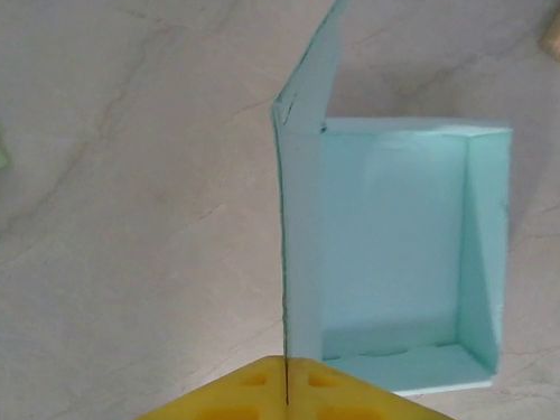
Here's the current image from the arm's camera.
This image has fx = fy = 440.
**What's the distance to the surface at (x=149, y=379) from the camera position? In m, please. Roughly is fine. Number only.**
0.27

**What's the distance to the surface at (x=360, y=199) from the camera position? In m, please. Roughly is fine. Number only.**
0.26

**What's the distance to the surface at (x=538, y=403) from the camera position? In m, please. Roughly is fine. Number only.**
0.31

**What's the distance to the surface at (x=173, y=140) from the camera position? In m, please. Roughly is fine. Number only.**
0.25

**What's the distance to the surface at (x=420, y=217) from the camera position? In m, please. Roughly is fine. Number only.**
0.27

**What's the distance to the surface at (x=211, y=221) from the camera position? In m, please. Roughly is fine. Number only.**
0.26

